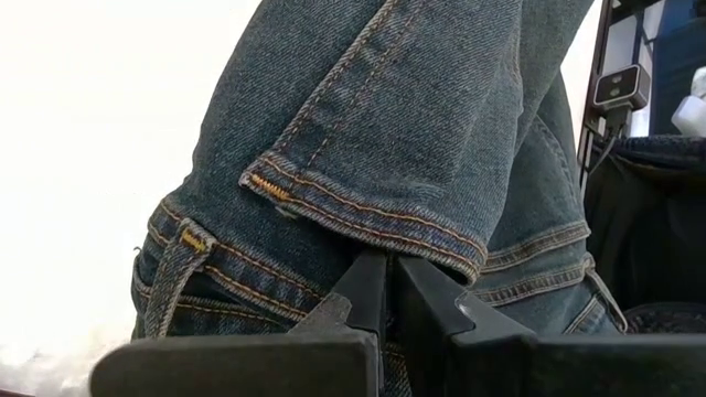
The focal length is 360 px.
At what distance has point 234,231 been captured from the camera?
0.100 m

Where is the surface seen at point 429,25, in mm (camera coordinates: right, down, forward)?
(23, -55, 111)

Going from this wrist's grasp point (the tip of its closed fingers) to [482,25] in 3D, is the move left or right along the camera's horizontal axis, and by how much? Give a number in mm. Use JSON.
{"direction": "right", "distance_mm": 32}

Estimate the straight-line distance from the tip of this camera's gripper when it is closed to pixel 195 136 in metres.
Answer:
0.175

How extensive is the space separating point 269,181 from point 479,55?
3.11 inches

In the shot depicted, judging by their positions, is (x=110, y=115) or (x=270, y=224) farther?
(x=110, y=115)

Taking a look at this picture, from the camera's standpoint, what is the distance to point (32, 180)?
0.607 feet

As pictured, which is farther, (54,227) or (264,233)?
(54,227)

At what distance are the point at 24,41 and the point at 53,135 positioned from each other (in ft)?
0.168

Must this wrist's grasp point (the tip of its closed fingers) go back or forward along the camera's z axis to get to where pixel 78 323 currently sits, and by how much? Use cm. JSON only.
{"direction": "forward", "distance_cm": 7.9}

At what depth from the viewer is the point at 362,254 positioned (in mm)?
98

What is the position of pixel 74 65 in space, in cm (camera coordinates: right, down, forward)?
(-15.8, -7.7, 19.9)

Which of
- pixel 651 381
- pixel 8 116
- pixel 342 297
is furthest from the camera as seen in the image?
pixel 8 116

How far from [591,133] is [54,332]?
55.3cm

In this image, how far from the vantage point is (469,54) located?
115 millimetres

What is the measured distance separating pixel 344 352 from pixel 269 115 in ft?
0.274

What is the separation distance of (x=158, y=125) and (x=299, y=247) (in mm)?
166

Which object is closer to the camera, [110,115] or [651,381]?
[651,381]

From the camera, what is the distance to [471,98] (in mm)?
114

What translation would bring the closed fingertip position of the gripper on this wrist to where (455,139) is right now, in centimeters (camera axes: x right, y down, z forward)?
(2.1, -3.9, 0.1)

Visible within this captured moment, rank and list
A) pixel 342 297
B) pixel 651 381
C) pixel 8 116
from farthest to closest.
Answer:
pixel 8 116, pixel 342 297, pixel 651 381

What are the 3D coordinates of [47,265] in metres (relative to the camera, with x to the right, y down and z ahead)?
(-0.161, 0.033, 0.184)

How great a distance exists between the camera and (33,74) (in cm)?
18.9

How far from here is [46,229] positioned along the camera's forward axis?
0.186m

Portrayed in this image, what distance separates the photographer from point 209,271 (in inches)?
3.84

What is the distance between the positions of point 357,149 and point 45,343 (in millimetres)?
197

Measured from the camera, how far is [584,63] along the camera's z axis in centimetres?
46.3
